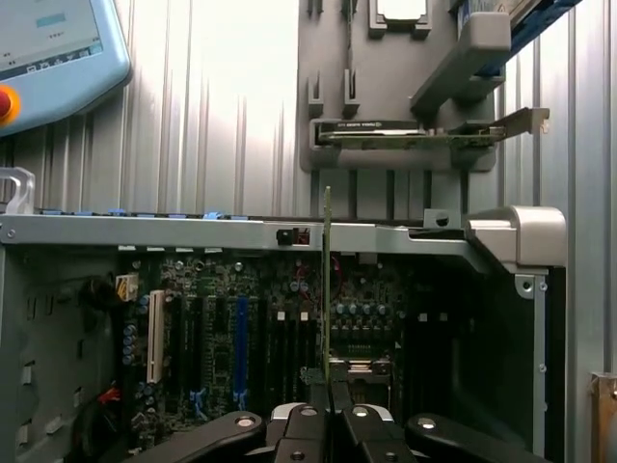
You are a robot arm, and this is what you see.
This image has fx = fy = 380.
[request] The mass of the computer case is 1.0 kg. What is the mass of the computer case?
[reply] The computer case has a mass of 1.0 kg.
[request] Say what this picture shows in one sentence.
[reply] A black robotic gripper holds a thin green circuit board upright in front of an open computer case.
[request] For this image, determine the depth of the spot at 488,445.
[reply] 0.082 m
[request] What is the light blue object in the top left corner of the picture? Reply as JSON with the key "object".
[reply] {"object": "teach pendant"}
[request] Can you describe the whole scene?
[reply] An open computer case with its motherboard exposed lies on a ridged metal surface, with a gripper holding a thin circuit board over it. Beyond the case is a grey fixture holding computer parts, and part of a control device with a screen and a red button shows in the corner.
